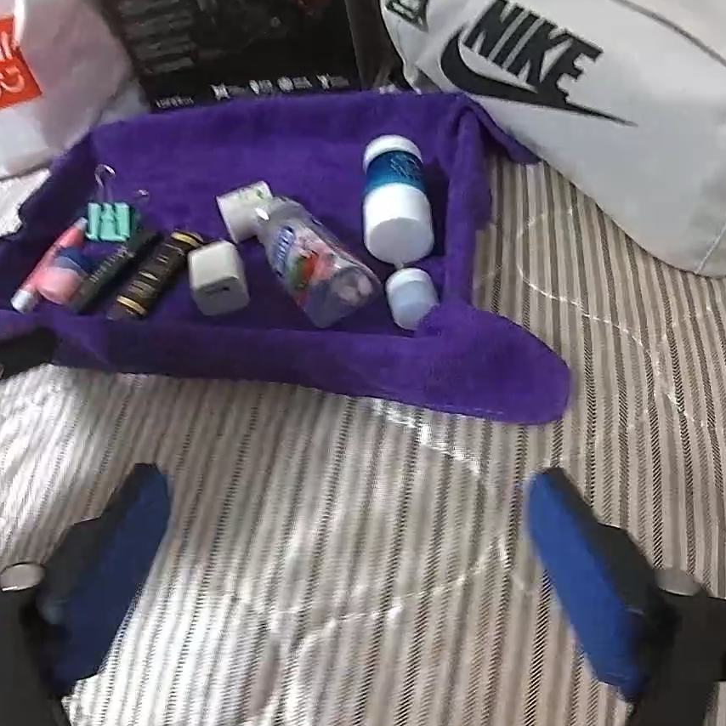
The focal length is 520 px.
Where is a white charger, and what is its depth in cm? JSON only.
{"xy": [218, 285], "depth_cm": 27.1}
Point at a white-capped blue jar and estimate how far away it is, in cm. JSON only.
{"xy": [398, 219], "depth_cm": 25.9}
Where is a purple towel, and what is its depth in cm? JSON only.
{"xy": [468, 361], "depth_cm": 21.0}
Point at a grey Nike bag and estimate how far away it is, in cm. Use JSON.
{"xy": [643, 19], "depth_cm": 18.8}
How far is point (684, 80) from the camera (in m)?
0.179
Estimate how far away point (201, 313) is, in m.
0.291
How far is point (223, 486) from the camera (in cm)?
23.1
